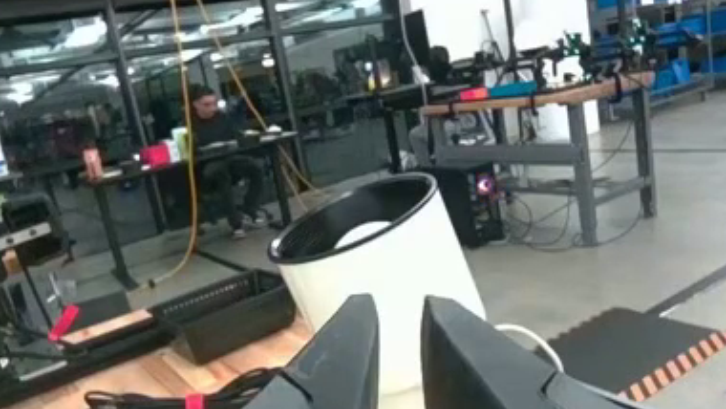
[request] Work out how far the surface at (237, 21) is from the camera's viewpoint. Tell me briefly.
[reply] Maybe 4.8 metres.
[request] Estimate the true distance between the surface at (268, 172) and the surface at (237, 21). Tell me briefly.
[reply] Around 1.2 metres.
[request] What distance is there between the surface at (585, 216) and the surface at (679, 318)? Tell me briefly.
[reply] ~1.0 metres
